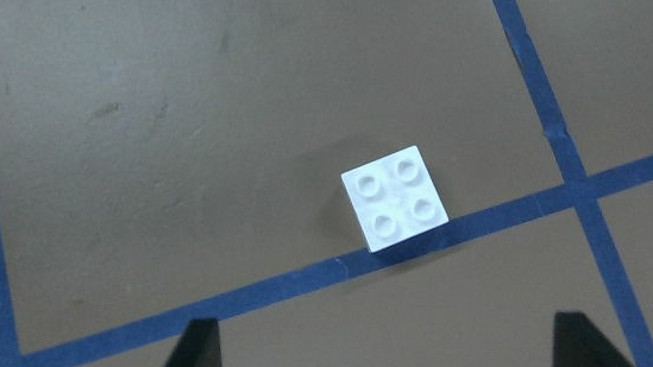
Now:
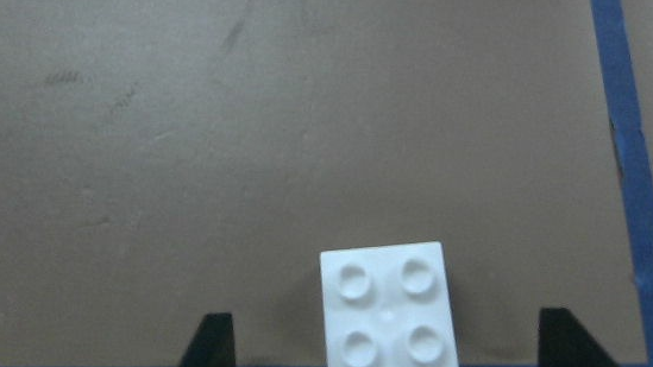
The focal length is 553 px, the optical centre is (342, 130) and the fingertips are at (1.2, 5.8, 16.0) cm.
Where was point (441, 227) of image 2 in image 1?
[413, 135]
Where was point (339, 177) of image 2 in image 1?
[334, 122]
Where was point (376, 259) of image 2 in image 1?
[378, 167]
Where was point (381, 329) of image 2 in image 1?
[394, 209]
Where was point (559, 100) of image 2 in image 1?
[468, 27]
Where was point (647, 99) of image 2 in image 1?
[526, 10]
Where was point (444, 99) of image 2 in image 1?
[390, 48]
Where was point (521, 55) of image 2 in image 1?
[434, 2]
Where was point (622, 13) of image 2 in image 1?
out of view
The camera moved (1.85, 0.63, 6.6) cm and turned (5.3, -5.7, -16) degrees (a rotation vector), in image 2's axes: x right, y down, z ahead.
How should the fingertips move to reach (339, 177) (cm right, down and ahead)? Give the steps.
Same point in image 1: (334, 122)
Lens distortion: small
Without the rotation = (334, 122) rotated by (-5.3, 5.7, 16) degrees = (384, 178)
Shift in x = 384 - 339 = 45 px
Pixels from centre = 384 - 342 = 42 px
Depth = (focal length * move right - pixels from centre * move ahead) / shift = (553 * 1.85 - 42 * 6.6) / 45 = (1023.05 - 277.2) / 45 = 745.85 / 45 = 16.6 cm
Right of the camera = (x - centre x) * depth / focal length = (339 - 342) * 16.6 / 553 = -0.1 cm
Down from the camera = (y - centre y) * depth / focal length = (177 - 130) * 16.6 / 553 = 1.4 cm
Offset = (right, down, depth) - fingertips = (-0.1, 1.4, 16.6) - (1.2, 5.8, 16.0) = (-1.3, -4.4, 0.6) cm
Between the fingers? no
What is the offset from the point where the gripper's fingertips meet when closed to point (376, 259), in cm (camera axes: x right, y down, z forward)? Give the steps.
Same point in image 1: (378, 167)
Lens distortion: small
Without the rotation = (378, 167) rotated by (-5.3, 5.7, 16) degrees = (415, 235)
Shift in x = 415 - 376 = 39 px
Pixels from centre = 415 - 342 = 73 px
Depth = (focal length * move right - pixels from centre * move ahead) / shift = (553 * 1.85 - 73 * 6.6) / 39 = (1023.05 - 481.8) / 39 = 541.25 / 39 = 13.9 cm
Right of the camera = (x - centre x) * depth / focal length = (376 - 342) * 13.9 / 553 = 0.9 cm
Down from the camera = (y - centre y) * depth / focal length = (259 - 130) * 13.9 / 553 = 3.2 cm
Offset = (right, down, depth) - fingertips = (0.9, 3.2, 13.9) - (1.2, 5.8, 16.0) = (-0.3, -2.6, -2.1) cm
Between the fingers? no
